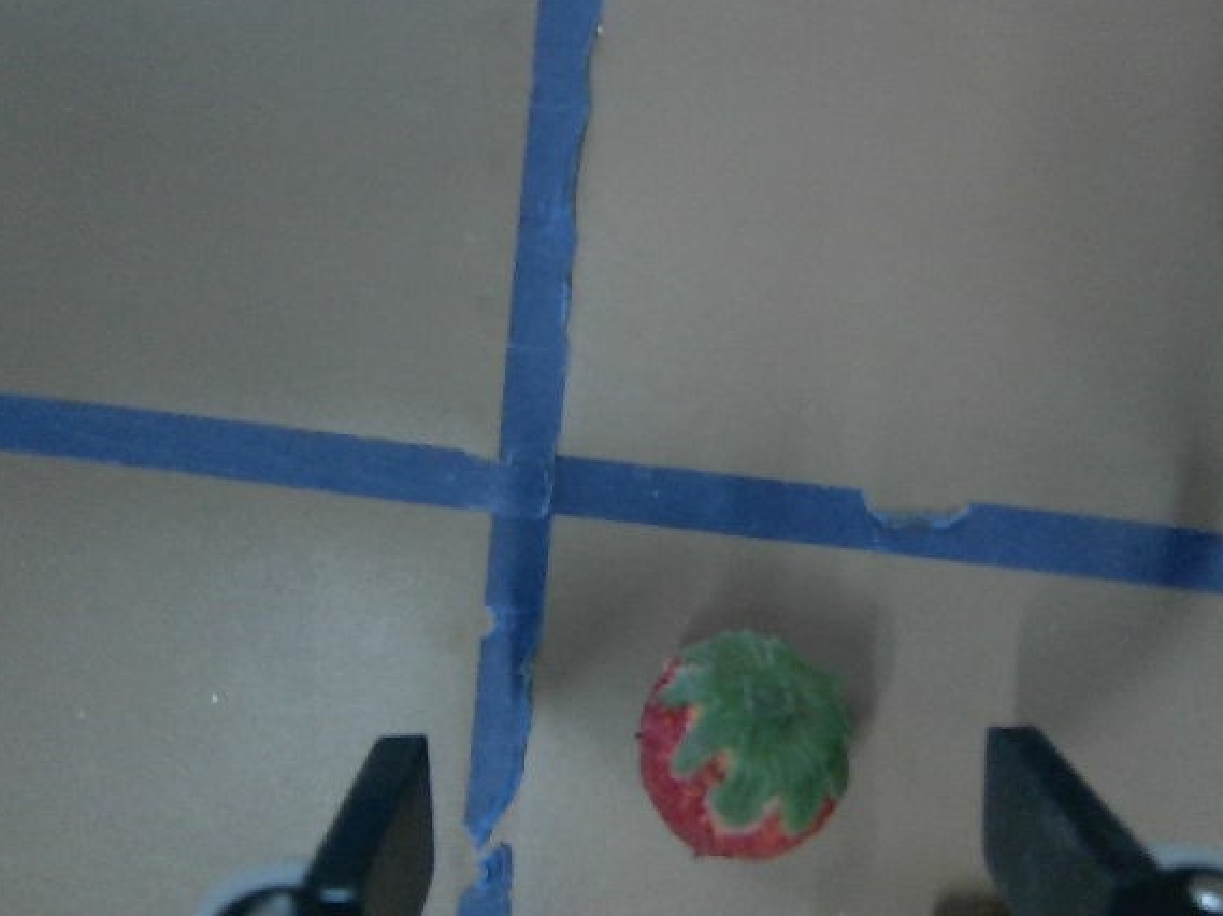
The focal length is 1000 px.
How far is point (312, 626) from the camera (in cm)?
16.8
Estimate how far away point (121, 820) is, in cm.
17.5
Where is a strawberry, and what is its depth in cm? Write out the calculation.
Location: (744, 723)
Endpoints: (744, 631), (744, 856)
Apparent span = 856 - 631 = 225 px
True span ≈ 3.1 cm
Distance = focal length × true span / apparent span = 1000 × 3.1 / 225 = 13.8 cm
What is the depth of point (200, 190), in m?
0.161
